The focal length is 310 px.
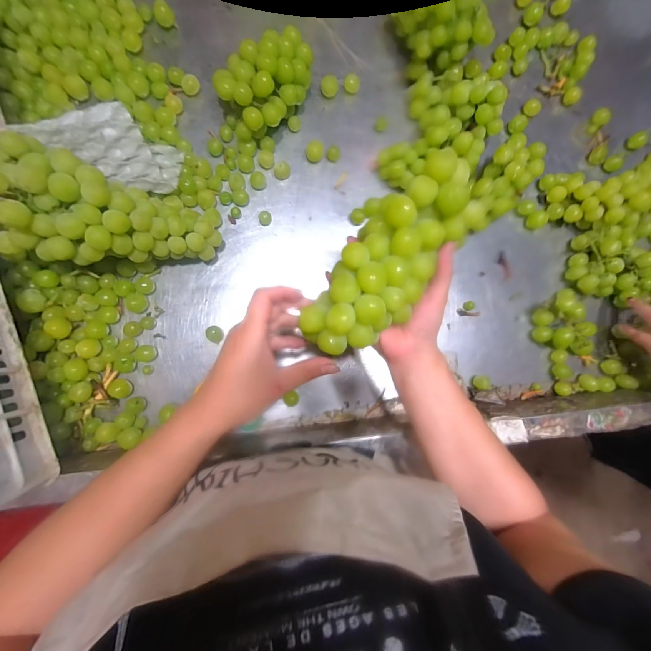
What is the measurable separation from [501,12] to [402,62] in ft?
0.734

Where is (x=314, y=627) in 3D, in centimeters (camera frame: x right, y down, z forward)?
(-0.5, 14.1, 14.2)

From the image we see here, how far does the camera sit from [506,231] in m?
0.520

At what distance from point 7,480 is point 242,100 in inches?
20.12

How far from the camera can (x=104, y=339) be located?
42.7 cm

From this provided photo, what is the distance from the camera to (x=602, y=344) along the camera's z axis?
0.512 metres

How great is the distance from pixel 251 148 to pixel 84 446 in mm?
484

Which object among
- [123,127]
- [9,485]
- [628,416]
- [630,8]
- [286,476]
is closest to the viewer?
[286,476]

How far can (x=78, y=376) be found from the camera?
405 mm

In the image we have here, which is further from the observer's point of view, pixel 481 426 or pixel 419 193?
pixel 481 426

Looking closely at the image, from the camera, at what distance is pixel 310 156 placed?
0.480 meters

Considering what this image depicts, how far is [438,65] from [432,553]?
2.060 ft

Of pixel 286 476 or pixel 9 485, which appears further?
pixel 9 485

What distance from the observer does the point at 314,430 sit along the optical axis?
43.6cm

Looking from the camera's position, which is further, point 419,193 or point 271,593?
point 419,193

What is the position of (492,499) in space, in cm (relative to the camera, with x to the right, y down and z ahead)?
(15.3, 15.9, 27.9)

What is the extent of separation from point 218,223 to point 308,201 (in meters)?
0.145

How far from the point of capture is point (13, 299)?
39.9 centimetres

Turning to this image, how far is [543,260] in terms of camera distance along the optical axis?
52.0 cm

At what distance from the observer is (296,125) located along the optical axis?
0.478 m

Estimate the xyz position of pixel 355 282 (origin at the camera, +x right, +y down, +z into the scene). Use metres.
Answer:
(0.025, -0.036, 0.253)

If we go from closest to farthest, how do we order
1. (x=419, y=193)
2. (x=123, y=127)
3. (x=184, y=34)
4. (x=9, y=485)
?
(x=419, y=193) → (x=9, y=485) → (x=123, y=127) → (x=184, y=34)

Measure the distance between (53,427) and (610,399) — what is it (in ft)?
2.537
